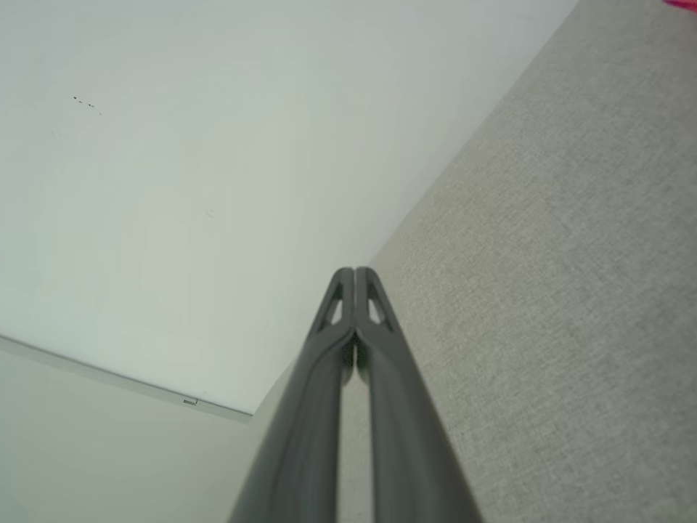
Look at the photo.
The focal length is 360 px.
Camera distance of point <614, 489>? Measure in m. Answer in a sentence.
The z-distance from the camera to point <614, 489> is 0.137 m.

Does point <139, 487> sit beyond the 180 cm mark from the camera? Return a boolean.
false

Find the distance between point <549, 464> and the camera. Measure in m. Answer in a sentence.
In this image, the depth of point <549, 464> is roughly 0.161 m.

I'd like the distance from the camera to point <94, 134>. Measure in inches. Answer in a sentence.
Seen from the camera, point <94, 134> lies at a depth of 24.1 in.

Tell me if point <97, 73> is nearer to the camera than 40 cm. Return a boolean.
false

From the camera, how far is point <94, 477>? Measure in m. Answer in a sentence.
From the lens, point <94, 477> is about 0.876 m away.

